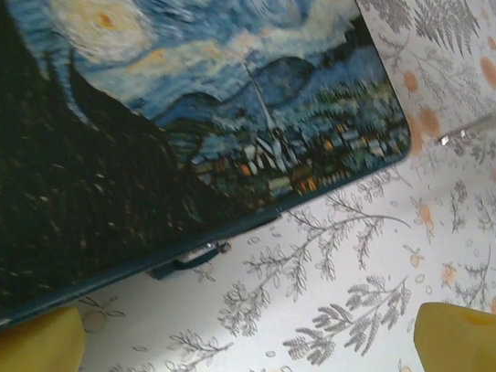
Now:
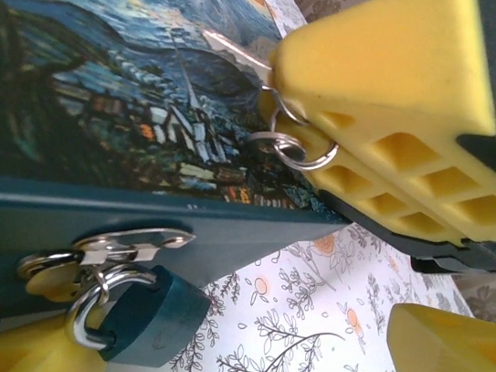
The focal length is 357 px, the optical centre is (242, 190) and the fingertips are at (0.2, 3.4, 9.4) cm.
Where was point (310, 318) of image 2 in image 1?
[377, 203]
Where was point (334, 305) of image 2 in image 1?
[407, 198]
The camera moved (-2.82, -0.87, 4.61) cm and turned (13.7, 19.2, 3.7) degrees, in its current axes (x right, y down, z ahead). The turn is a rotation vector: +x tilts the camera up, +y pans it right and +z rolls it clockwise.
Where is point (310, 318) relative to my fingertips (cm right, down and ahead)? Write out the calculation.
Match in image 1: (377, 203)
Lens distortion: small
Corrected for the turn = (377, 203) rotated by (-13.7, -19.2, -3.7) degrees = (257, 283)
Parallax in x = 257 - 310 = -53 px
Pixels from centre = 257 - 242 = 15 px
Depth = (focal length × move right - pixels from centre × move ahead) / parallax = (357 × (-2.82) - 15 × 4.61) / (-53) = (-1006.74 - 69.15) / (-53) = -1075.89 / (-53) = 20.3 cm
Right of the camera = (x - centre x) × depth / focal length = (310 - 242) × 20.3 / 357 = 3.9 cm
Down from the camera = (y - centre y) × depth / focal length = (318 - 190) × 20.3 / 357 = 7.3 cm
From the fingertips = (right, down, depth) - fingertips = (3.9, 7.3, 20.3) - (0.2, 3.4, 9.4) = (3.7, 3.9, 10.9) cm
Is that point where the fingertips would close? no
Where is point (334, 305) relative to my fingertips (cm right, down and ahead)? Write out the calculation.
Match in image 1: (407, 198)
Lens distortion: small
Corrected for the turn = (407, 198) rotated by (-13.7, -19.2, -3.7) degrees = (282, 275)
Parallax in x = 282 - 334 = -52 px
Pixels from centre = 282 - 242 = 40 px
Depth = (focal length × move right - pixels from centre × move ahead) / parallax = (357 × (-2.82) - 40 × 4.61) / (-52) = (-1006.74 - 184.4) / (-52) = -1191.14 / (-52) = 22.9 cm
Right of the camera = (x - centre x) × depth / focal length = (334 - 242) × 22.9 / 357 = 5.9 cm
Down from the camera = (y - centre y) × depth / focal length = (305 - 190) × 22.9 / 357 = 7.4 cm
From the fingertips = (right, down, depth) - fingertips = (5.9, 7.4, 22.9) - (0.2, 3.4, 9.4) = (5.7, 4.0, 13.5) cm
Is that point where the fingertips would close? no
